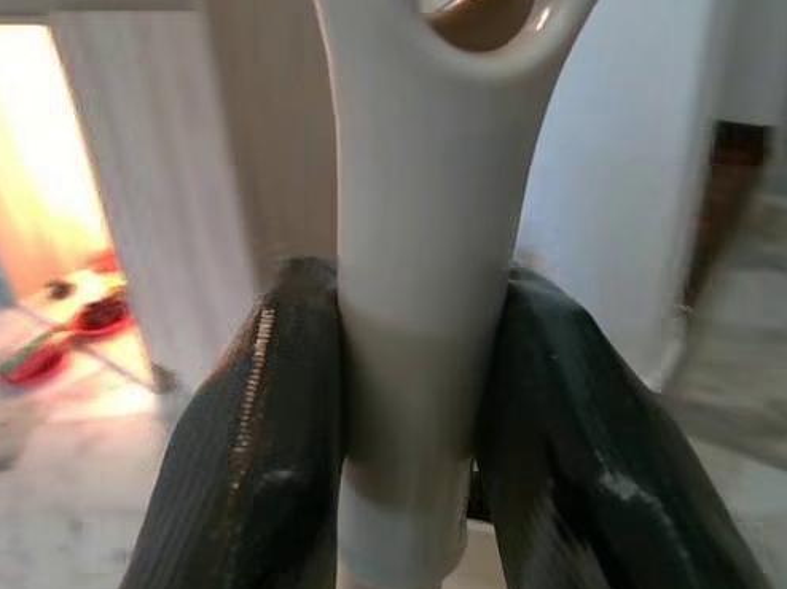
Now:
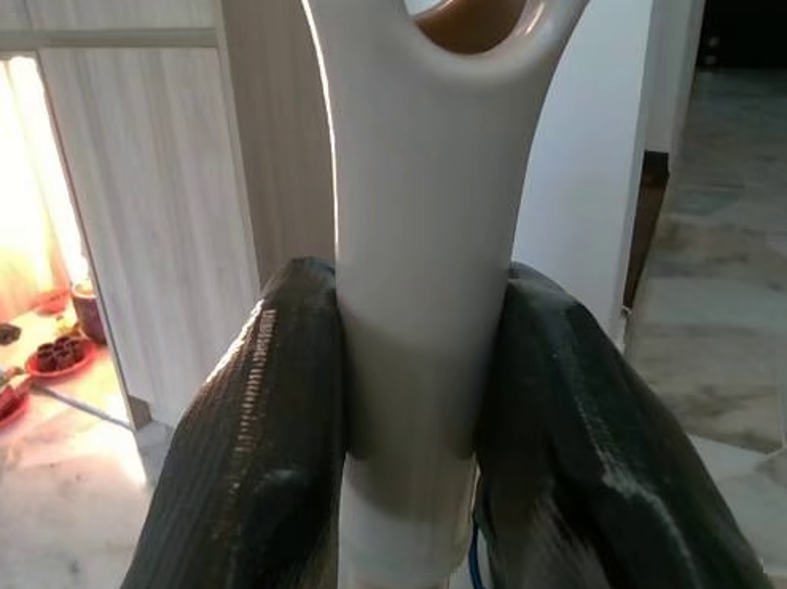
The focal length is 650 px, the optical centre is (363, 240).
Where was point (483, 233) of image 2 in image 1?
on the gripper
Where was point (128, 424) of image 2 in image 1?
[152, 388]
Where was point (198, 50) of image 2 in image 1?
[181, 13]
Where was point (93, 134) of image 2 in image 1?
[99, 100]
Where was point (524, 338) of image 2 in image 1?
on the gripper
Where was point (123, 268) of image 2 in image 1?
[136, 236]
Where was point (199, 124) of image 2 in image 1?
[187, 93]
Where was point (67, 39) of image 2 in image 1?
[69, 1]
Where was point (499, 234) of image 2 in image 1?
on the gripper
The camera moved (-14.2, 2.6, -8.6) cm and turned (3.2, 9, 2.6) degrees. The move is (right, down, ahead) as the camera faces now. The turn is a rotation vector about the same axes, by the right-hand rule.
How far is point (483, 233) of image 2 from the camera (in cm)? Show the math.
Match in image 1: it moves with the camera, so can't triangulate
Depth ≈ 7.1 cm
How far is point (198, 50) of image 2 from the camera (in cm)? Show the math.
Match in image 1: (181, 13)
Lens distortion: small
Without the rotation = (181, 13) rotated by (-3.2, -9, -2.6) degrees = (59, 52)
Shift in x = 59 - 198 = -139 px
Pixels from centre = 59 - 363 = -304 px
Depth = (focal length * move right - pixels from centre * move ahead) / shift = (650 * (-14.2) - (-304) * (-8.6)) / (-139) = (-9230 - 2614.4) / (-139) = -11844.4 / (-139) = 85.2 cm
